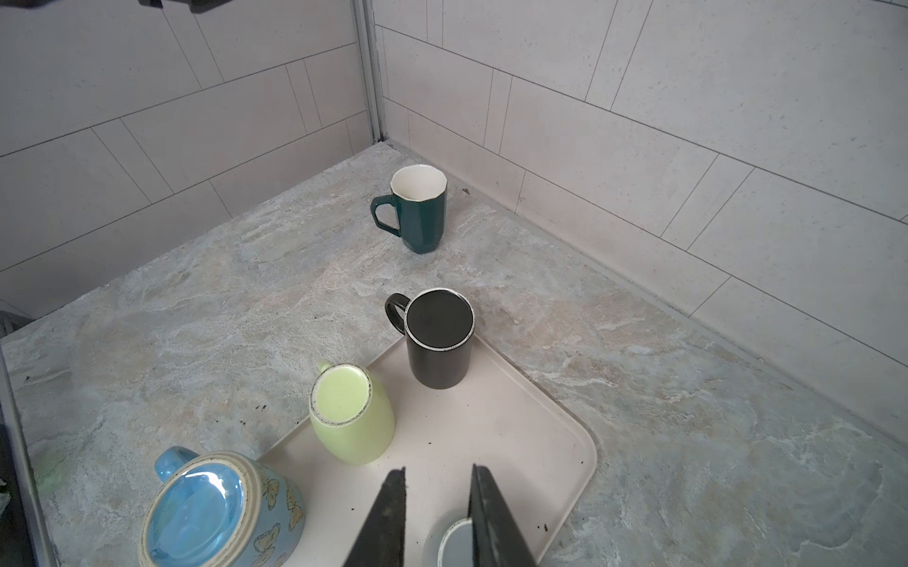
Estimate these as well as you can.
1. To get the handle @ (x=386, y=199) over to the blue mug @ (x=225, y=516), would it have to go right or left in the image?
left
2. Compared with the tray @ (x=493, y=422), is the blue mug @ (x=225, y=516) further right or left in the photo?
left
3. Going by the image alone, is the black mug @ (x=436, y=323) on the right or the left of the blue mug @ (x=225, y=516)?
right
